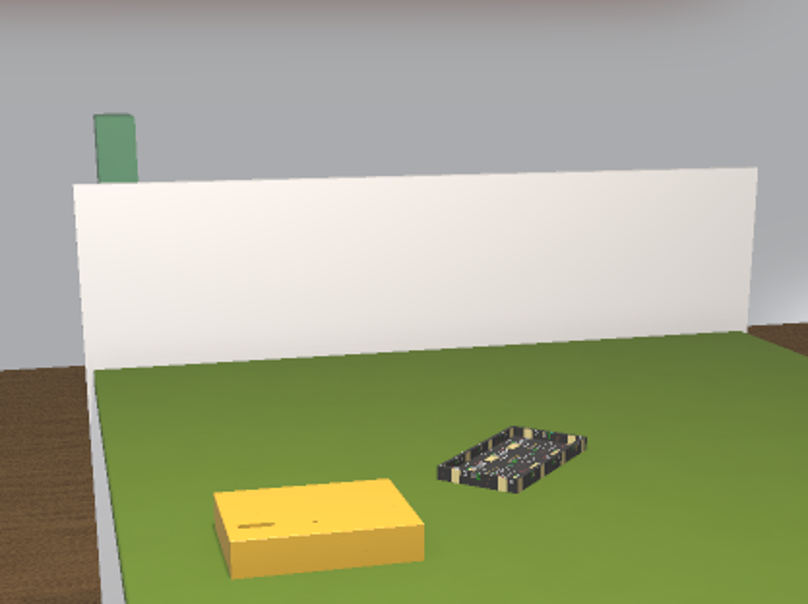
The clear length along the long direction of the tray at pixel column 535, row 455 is 168 millimetres.
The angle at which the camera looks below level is 10°.
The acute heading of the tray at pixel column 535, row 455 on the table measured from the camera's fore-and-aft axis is 31°.
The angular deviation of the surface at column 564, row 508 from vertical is 90°.
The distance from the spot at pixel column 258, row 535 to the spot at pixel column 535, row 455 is 415 millimetres.
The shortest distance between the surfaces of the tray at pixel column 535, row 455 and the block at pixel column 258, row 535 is 109 millimetres.
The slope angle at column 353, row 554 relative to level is 90°.
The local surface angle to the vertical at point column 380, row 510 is 90°.
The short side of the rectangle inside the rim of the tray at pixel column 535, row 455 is 83 millimetres.
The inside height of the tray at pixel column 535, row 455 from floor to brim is 11 millimetres.
